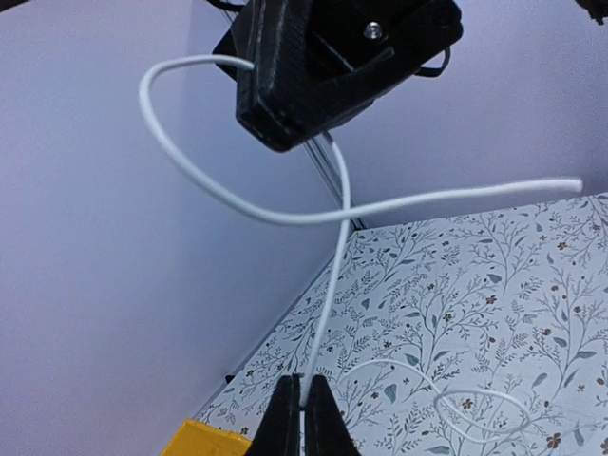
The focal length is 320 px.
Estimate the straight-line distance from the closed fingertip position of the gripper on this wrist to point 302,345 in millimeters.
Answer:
542

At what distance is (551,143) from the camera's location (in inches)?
19.81

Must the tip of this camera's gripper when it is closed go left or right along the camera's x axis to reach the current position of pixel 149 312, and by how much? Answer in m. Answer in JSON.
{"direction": "left", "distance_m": 0.294}

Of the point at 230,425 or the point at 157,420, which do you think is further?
the point at 157,420

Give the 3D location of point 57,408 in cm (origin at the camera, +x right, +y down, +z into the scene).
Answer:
(-44.5, 33.7, 40.8)

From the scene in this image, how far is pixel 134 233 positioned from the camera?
0.568 metres

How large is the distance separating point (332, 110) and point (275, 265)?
708 mm

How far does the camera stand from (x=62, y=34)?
1.559 feet

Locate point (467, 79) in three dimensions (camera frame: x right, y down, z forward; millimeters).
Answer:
(333, -288, 544)

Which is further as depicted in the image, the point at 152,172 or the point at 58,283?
the point at 152,172

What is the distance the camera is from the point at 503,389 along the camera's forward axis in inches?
12.01

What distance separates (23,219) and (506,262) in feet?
2.788

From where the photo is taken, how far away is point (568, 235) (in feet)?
1.399

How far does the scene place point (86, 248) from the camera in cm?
50.4

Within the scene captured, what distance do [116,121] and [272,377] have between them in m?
0.590

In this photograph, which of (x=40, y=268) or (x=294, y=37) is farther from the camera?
(x=40, y=268)

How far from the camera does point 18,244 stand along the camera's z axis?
418 mm

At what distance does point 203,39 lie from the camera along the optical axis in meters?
0.710

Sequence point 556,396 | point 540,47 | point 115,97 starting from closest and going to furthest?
1. point 556,396
2. point 540,47
3. point 115,97

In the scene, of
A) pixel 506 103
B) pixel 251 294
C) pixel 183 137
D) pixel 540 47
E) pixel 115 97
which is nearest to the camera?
pixel 540 47

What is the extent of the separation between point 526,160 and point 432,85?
0.253 metres

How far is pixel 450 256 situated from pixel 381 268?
0.526 feet

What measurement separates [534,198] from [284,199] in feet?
1.953

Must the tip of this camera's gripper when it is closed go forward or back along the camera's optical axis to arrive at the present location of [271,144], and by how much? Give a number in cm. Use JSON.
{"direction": "back", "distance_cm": 1.7}

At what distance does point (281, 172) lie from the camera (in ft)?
2.705

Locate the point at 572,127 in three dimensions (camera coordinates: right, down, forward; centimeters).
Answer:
(52.8, -18.7, 45.8)

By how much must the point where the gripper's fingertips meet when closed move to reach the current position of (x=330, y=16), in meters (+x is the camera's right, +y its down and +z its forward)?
(0.010, -0.126, 0.006)
